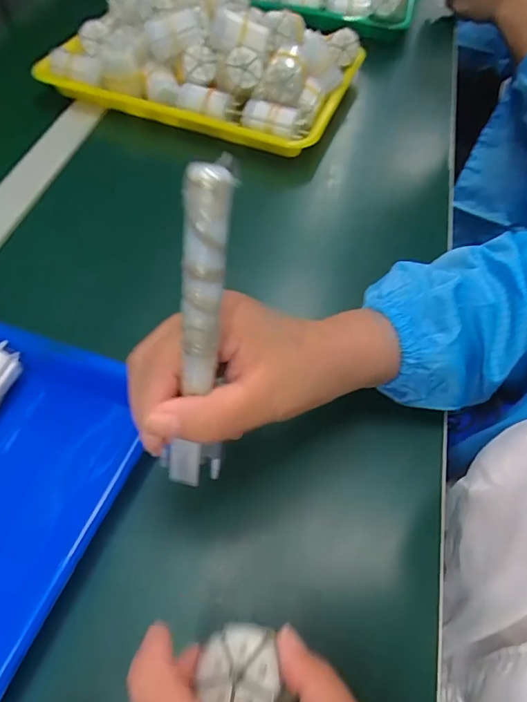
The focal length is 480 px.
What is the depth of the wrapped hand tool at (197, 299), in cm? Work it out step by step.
Opposite edges: (210, 162), (191, 486)
Physical span across the view ≈ 14.2 cm
Span in pixels = √((210 - 191)² + (486 - 162)²) = 325 px
Distance from the camera = focal length · physical span / span in pixels = 480 · 14.2 / 325 = 21.0 cm
